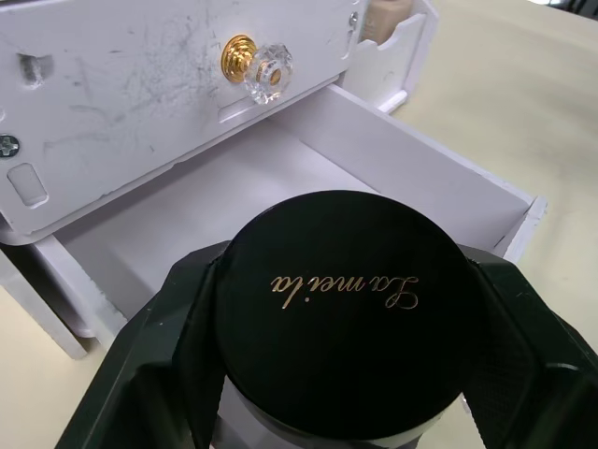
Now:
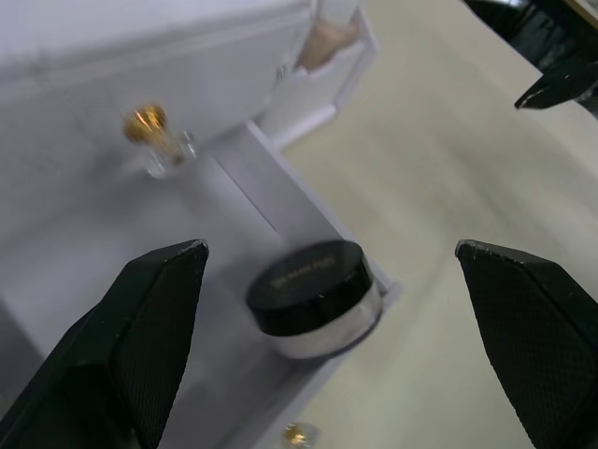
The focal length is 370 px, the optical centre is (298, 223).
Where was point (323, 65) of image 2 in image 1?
[388, 38]
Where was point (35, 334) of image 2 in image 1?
hidden
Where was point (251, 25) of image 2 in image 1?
out of view
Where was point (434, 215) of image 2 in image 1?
[547, 171]
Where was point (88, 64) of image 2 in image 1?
out of view
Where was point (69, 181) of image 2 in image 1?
[179, 119]
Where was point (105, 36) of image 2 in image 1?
out of view
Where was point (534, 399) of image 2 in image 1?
on the gripper
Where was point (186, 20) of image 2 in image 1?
out of view
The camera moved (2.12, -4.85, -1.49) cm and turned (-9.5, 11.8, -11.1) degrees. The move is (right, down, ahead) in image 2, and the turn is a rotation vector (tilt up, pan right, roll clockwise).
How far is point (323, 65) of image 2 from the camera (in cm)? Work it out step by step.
Same point in image 1: (388, 38)
Lens distortion: small
Without the rotation = (388, 38) rotated by (9.5, -11.8, 11.1) degrees = (357, -21)
Disparity in y = -21 - 65 = -86 px
Pixels from centre = -21 - 223 = -244 px
Depth = (focal length · move down - pixels from centre · move ahead) / disparity = (370 · (-4.85) - (-244) · (-1.49)) / (-86) = (-1794.5 - 363.56) / (-86) = -2158.06 / (-86) = 25.1 cm
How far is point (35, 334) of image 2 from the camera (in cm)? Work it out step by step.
Same point in image 1: hidden, so can't triangulate
Estimated depth ≈ 15.4 cm
